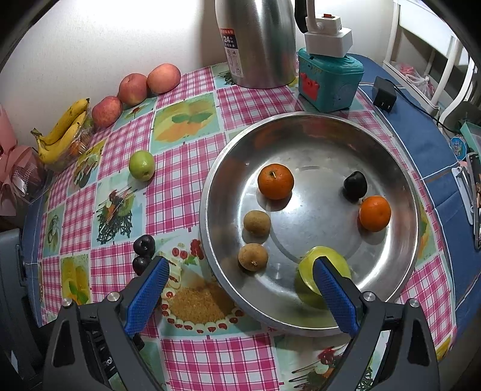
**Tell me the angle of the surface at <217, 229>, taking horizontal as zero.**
56°.

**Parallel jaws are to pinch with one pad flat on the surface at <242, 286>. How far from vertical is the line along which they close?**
62°.

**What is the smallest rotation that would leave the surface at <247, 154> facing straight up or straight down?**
53°.

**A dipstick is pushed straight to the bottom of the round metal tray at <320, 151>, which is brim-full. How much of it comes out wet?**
3.2 centimetres.

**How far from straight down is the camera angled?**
26°.

